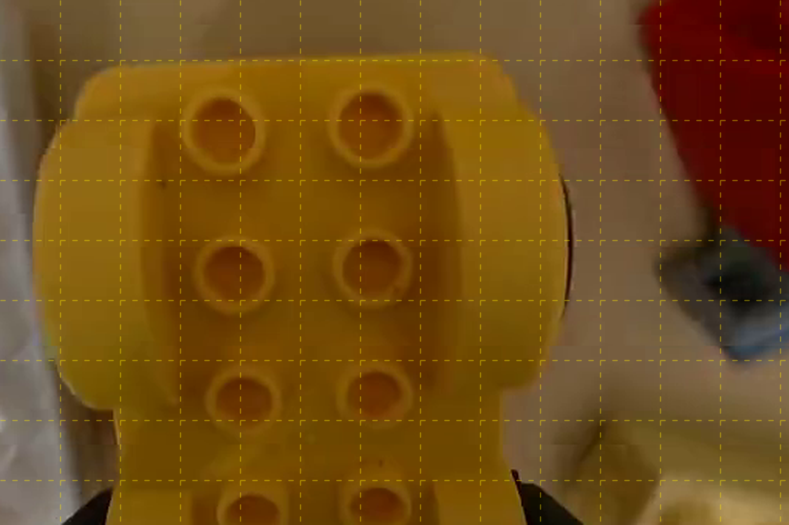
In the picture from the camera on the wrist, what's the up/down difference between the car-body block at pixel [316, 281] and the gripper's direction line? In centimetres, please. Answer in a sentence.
In the end effector frame, the vertical misalignment between the approach axis and the car-body block at pixel [316, 281] is 4.4 centimetres up.
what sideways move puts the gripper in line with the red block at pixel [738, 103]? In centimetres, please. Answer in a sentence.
The left-right offset of the red block at pixel [738, 103] with respect to the end effector is 5.4 centimetres right.
